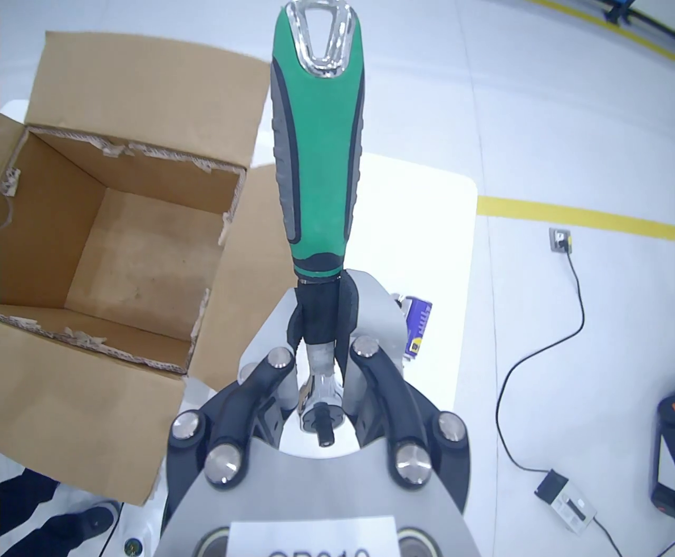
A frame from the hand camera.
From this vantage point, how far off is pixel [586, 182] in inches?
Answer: About 48 inches.
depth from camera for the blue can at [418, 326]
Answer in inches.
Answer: About 15 inches.
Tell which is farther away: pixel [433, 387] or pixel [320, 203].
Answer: Pixel [433, 387].
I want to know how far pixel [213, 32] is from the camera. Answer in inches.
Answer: About 49 inches.
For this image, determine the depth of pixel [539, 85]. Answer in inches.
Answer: About 52 inches.
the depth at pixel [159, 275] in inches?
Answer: About 16 inches.
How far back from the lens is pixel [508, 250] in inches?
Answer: About 44 inches.
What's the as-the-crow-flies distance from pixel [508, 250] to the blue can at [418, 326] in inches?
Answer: About 40 inches.
